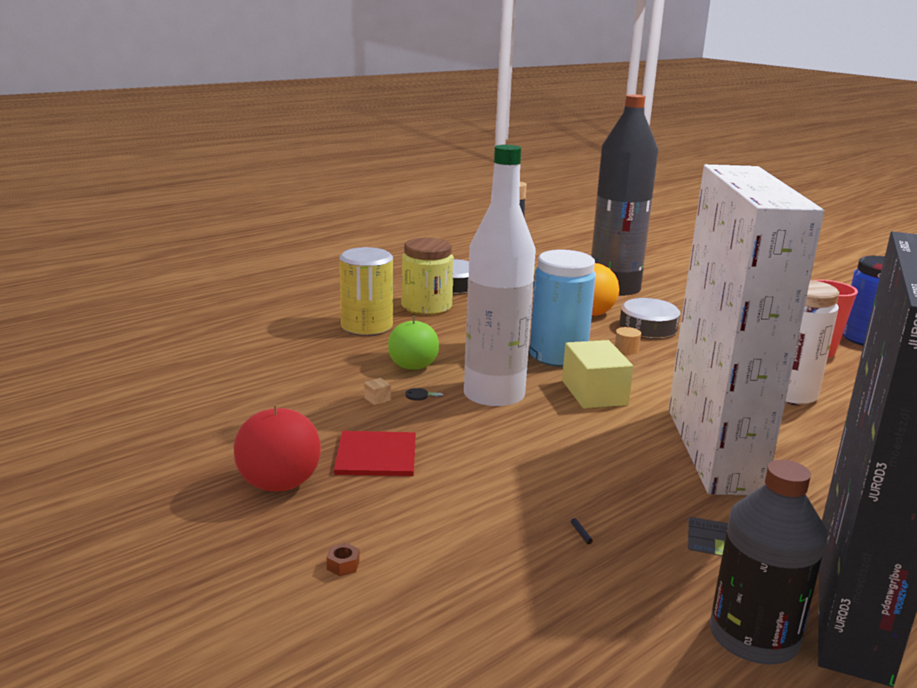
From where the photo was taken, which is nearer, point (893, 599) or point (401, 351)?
point (893, 599)

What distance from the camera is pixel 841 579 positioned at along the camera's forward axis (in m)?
0.62

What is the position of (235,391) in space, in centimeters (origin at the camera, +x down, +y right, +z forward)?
(5.7, -27.1, 105.0)

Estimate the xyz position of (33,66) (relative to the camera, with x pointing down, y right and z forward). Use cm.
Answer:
(-104.3, -159.7, 324.8)

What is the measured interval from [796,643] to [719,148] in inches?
89.12

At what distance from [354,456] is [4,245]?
99.4 centimetres

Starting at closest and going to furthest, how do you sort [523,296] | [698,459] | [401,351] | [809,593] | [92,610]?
[809,593] → [92,610] → [698,459] → [523,296] → [401,351]

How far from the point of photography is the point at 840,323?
1.18 meters

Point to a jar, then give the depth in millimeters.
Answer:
[427, 276], 1271 millimeters

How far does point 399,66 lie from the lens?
431.1 cm

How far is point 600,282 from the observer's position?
1.28 metres

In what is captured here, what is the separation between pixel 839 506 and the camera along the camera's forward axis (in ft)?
2.32

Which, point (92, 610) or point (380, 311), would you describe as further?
point (380, 311)

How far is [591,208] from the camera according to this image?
1940 mm

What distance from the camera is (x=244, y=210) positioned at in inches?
71.70

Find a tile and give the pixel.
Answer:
(376, 453)

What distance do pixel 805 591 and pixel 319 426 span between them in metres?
0.54

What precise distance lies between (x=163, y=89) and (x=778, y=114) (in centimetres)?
247.3

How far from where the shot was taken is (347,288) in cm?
119.8
